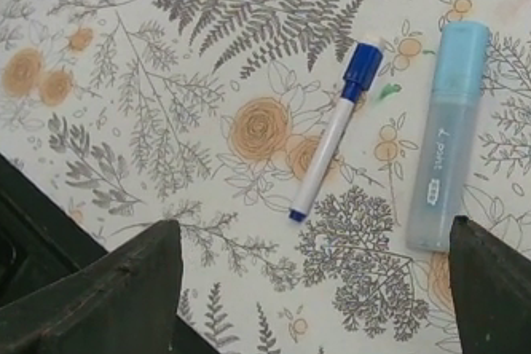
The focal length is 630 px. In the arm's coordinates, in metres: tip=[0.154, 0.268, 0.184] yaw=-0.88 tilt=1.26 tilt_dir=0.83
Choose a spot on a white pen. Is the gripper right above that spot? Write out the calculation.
White pen: at (364, 61)
Where the gripper would land: (459, 312)
Error right in the picture: about -0.038 m
Error up in the picture: about 0.134 m
Picture right, in the arm's axes = (cos(yaw), sin(yaw)) = (cos(-0.88), sin(-0.88)) = (0.637, -0.771)
Picture up, in the arm's axes = (-sin(yaw), cos(yaw)) = (0.771, 0.637)
Move = error right * picture right + error up * picture up = -0.038 * (0.637, -0.771) + 0.134 * (0.771, 0.637) = (0.079, 0.115) m
New position = tip + move = (0.154, 0.268) + (0.079, 0.115) = (0.233, 0.383) m
Length of the move = sqrt(0.079^2 + 0.115^2) = 0.140 m
Lined up (within 0.02 m)? 0.140 >= 0.02, so no
